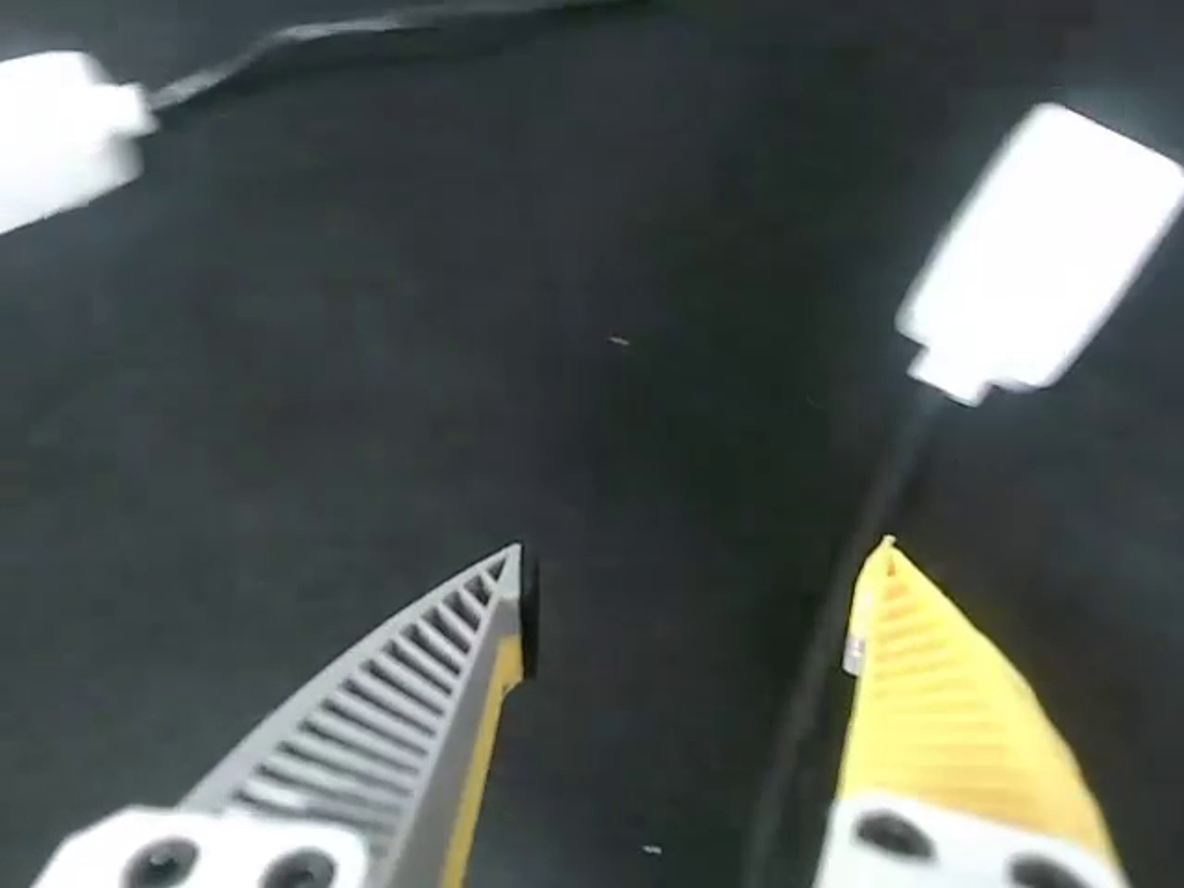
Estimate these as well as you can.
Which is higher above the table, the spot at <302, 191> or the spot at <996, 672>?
spot at <996, 672>
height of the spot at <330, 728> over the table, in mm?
93
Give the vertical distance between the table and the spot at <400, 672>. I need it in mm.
85
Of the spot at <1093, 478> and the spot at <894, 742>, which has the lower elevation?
spot at <1093, 478>
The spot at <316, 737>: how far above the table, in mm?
92
